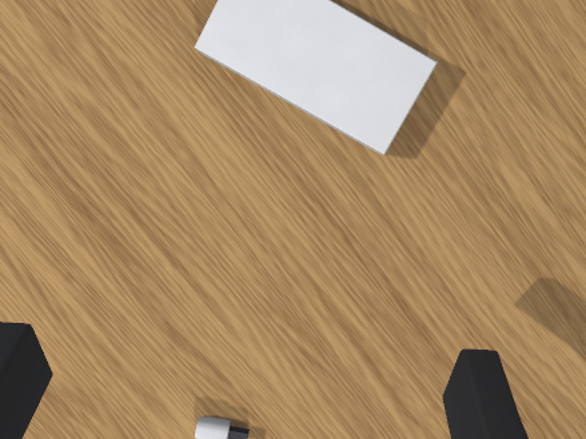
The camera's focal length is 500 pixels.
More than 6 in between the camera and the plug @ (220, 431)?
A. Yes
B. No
A
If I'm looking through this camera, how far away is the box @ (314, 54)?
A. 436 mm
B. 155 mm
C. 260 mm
C
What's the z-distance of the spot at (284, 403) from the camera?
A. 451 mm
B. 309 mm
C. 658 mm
B
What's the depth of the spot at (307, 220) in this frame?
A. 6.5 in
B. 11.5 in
B
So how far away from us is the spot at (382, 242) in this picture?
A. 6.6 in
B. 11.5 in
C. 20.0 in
B
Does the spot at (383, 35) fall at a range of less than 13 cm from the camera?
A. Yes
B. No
B
